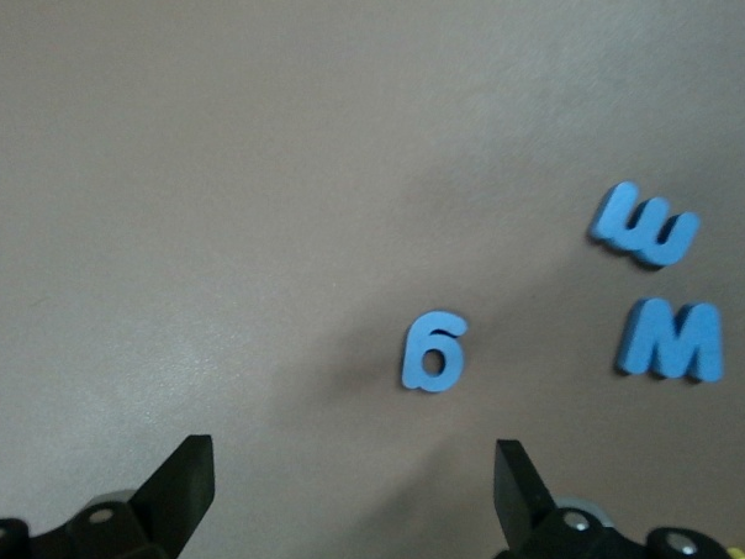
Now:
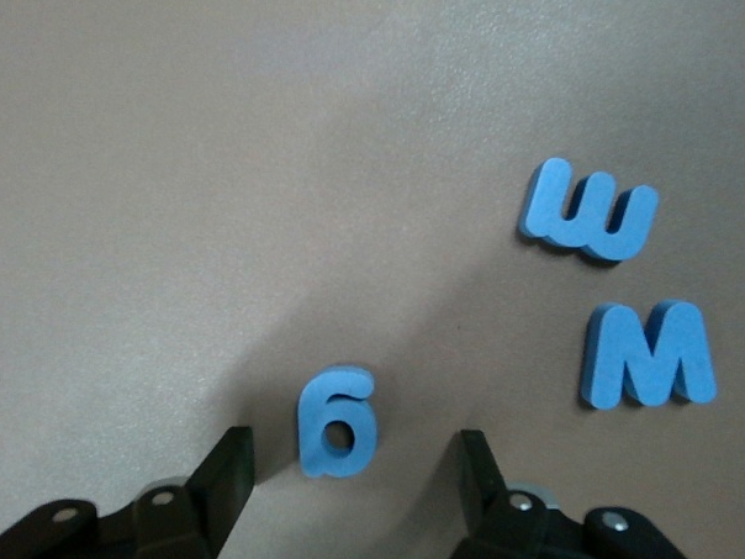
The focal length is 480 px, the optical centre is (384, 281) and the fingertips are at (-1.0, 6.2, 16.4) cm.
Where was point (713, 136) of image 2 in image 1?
out of view
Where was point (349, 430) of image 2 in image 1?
[442, 358]
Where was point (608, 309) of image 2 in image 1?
[648, 300]
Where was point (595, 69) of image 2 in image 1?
[664, 123]
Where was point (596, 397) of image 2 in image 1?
[629, 364]
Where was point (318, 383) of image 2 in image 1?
[426, 319]
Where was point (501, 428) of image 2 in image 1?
[552, 379]
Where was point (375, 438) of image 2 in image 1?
[461, 367]
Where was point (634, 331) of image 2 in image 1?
[666, 319]
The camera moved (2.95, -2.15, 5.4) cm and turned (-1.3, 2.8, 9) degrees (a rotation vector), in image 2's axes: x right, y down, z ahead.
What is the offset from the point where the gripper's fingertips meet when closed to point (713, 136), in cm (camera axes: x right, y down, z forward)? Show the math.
In image 1: out of view, so can't triangulate
Depth by eye ≈ 14.9 cm
Right of the camera = (x − centre x) × depth / focal length = (713 − 384) × 14.9 / 480 = 10.2 cm
Down from the camera = (y − centre y) × depth / focal length = (136 − 281) × 14.9 / 480 = -4.5 cm
Offset = (right, down, depth) − fingertips = (10.2, -4.5, 14.9) − (-1.0, 6.2, 16.4) = (11.2, -10.7, -1.5) cm
If I closed now, would that point be between the fingertips? no
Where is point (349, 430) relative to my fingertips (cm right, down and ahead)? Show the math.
In image 1: (442, 358)
Lens distortion: small
Without the rotation = (442, 358) rotated by (1.3, -2.8, -9) degrees = (429, 338)
Parallax in y = 338 − 430 = -92 px
Pixels from centre = 338 − 281 = 57 px
Depth = (focal length × move down − pixels from centre × move ahead) / parallax = (480 × (-2.15) − 57 × 5.4) / (-92) = (-1032 − 307.8) / (-92) = -1339.8 / (-92) = 14.6 cm
Right of the camera = (x − centre x) × depth / focal length = (349 − 384) × 14.6 / 480 = -1.1 cm
Down from the camera = (y − centre y) × depth / focal length = (430 − 281) × 14.6 / 480 = 4.5 cm
Offset = (right, down, depth) − fingertips = (-1.1, 4.5, 14.6) − (-1.0, 6.2, 16.4) = (-0.1, -1.7, -1.8) cm
If I closed now, would that point be between the fingertips? no
